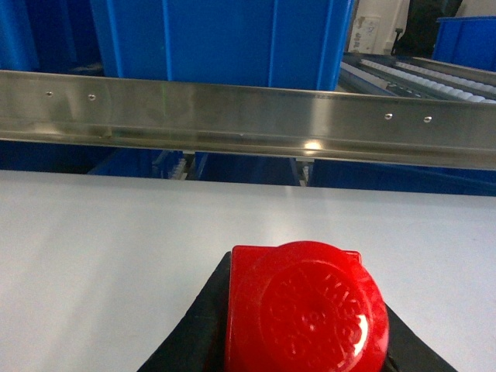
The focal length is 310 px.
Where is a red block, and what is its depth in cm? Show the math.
Pixel: (307, 308)
Edge pixels: (229, 306), (384, 306)
Apparent size = 384 - 229 = 155 px
Actual size ≈ 3.2 cm
Distance from the camera = focal length * actual size / apparent size = 310 * 3.2 / 155 = 6.4 cm
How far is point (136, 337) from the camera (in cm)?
32.5
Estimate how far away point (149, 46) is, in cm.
39.5
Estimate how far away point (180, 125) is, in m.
0.439
